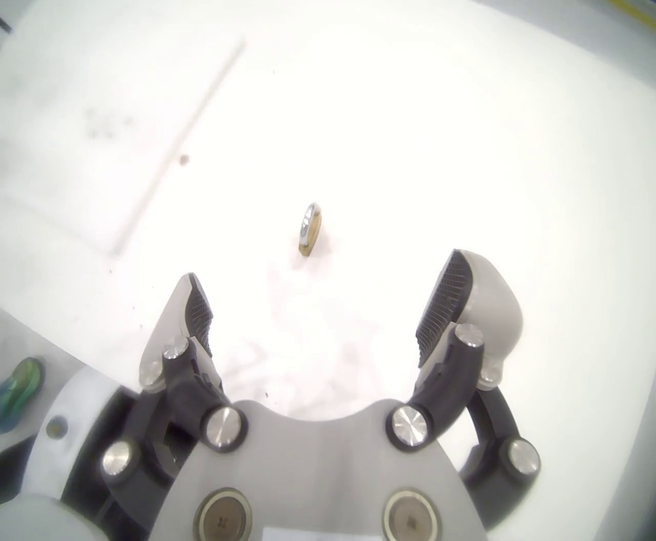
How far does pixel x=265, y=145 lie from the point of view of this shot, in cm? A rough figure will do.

27 cm

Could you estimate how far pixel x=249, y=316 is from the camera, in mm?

250 mm

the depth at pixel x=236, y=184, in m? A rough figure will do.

0.27 m

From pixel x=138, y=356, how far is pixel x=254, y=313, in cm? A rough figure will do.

13 cm

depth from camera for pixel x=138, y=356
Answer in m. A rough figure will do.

0.25 m

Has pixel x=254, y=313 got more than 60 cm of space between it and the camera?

no

